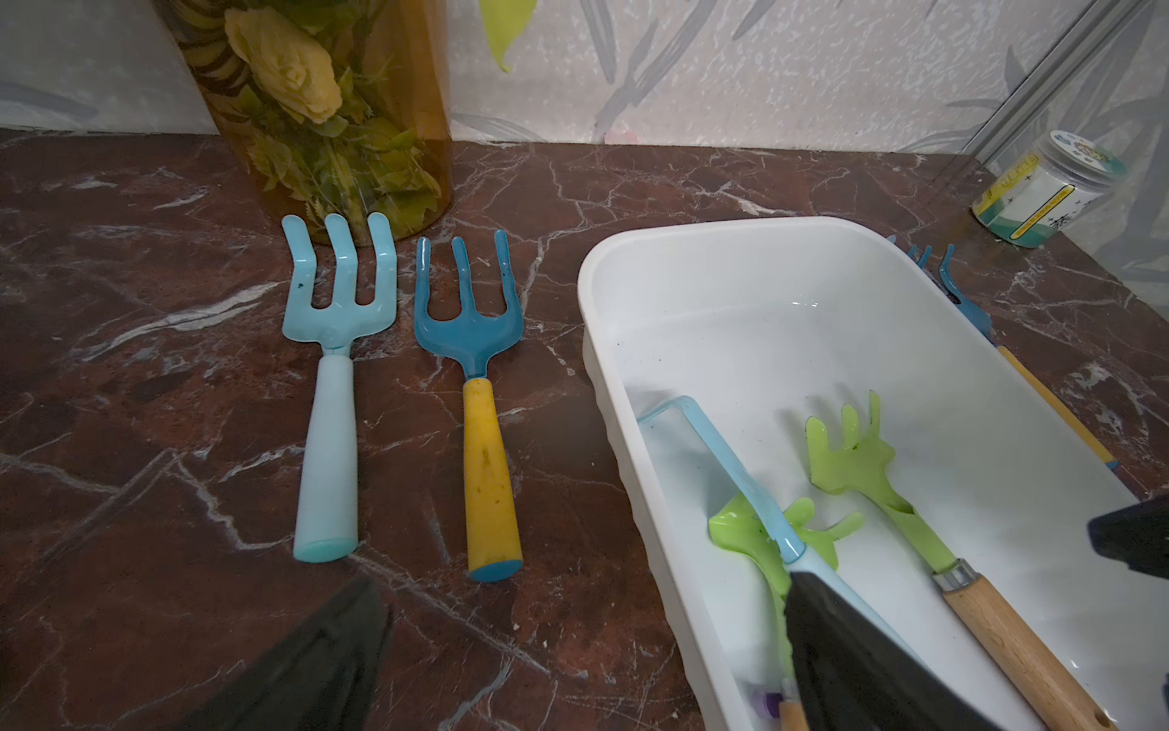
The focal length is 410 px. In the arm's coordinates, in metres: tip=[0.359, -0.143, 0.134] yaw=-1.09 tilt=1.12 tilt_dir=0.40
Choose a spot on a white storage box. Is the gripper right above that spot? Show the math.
White storage box: at (696, 231)
Where the gripper would land: (539, 642)
Error right in the picture ≈ 0.083 m
Error up in the picture ≈ 0.206 m
Picture right, in the arm's axes = (cos(yaw), sin(yaw)) = (cos(-1.09), sin(-1.09)) = (0.462, -0.887)
Picture up, in the arm's axes = (-sin(yaw), cos(yaw)) = (0.887, 0.462)
Move = error right · picture right + error up · picture up = 0.083 · (0.462, -0.887) + 0.206 · (0.887, 0.462) = (0.221, 0.022) m
New position = tip + move = (0.359, -0.143) + (0.221, 0.022) = (0.580, -0.121) m
Distance to move = √(0.221² + 0.022²) = 0.222 m
Lined up (within 0.02 m)? 0.222 ≥ 0.02, so no
